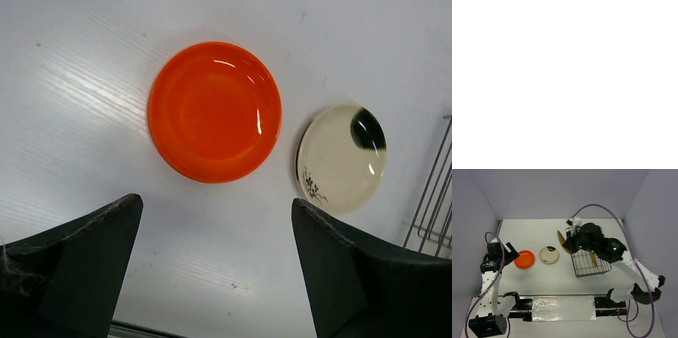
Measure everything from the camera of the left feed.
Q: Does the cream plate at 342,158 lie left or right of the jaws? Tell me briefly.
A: Should be right.
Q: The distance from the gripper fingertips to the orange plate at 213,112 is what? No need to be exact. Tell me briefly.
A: roughly 18cm
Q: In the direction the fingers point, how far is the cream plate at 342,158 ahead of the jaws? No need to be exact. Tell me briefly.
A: 18cm forward.
